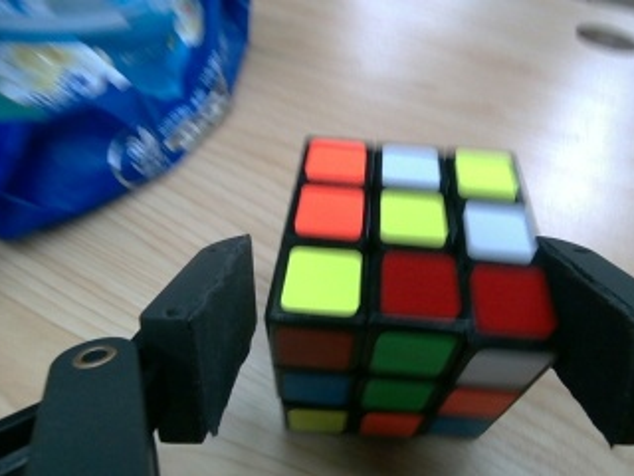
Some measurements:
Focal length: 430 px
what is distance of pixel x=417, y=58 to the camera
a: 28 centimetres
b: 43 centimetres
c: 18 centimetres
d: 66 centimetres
a
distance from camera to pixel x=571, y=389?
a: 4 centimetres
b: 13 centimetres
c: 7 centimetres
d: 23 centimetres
c
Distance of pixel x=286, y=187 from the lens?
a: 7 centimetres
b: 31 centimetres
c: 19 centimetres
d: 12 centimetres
c
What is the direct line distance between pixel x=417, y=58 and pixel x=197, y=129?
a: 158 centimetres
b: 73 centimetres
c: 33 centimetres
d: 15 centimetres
d
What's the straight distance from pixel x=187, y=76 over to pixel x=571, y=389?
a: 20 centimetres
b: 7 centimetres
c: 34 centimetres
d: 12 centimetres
a
